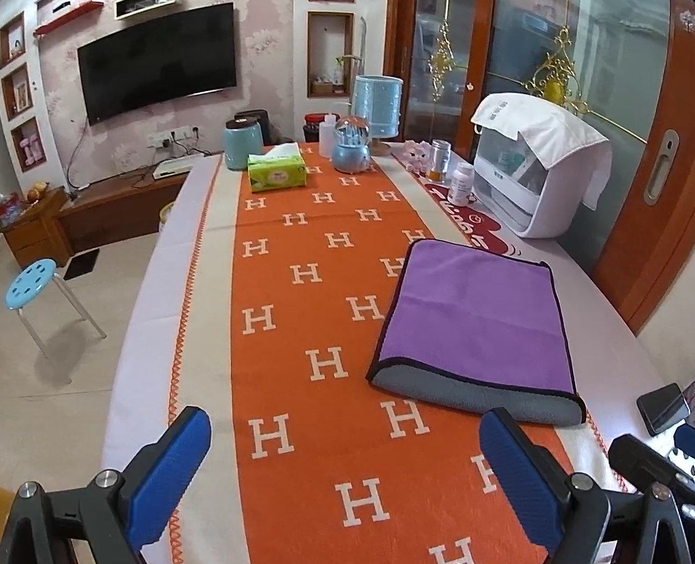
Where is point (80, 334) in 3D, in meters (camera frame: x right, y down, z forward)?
(-1.401, 0.231, 1.285)

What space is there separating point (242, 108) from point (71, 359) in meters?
1.861

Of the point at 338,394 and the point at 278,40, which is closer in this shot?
the point at 338,394

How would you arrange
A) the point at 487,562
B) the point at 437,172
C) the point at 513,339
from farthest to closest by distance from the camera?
the point at 437,172
the point at 513,339
the point at 487,562

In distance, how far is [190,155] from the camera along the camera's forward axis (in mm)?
1956

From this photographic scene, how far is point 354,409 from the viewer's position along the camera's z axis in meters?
0.347

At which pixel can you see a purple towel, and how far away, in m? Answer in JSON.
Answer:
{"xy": [477, 314], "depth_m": 0.463}

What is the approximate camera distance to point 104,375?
1.136 metres

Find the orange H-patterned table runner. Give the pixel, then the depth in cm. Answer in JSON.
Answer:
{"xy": [322, 362], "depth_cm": 39.3}

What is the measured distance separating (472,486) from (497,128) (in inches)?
26.32

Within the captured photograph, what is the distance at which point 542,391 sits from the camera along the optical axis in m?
0.343

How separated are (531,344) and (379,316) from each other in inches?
9.20

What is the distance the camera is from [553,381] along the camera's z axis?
1.224 feet

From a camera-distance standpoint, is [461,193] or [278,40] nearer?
[461,193]

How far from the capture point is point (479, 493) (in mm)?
270

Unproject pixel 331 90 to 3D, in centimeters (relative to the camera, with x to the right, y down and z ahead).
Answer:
(-9.9, -131.9, 197.1)

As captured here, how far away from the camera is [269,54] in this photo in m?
1.746

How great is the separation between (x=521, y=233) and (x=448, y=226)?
172mm

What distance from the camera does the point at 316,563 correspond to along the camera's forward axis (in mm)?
215
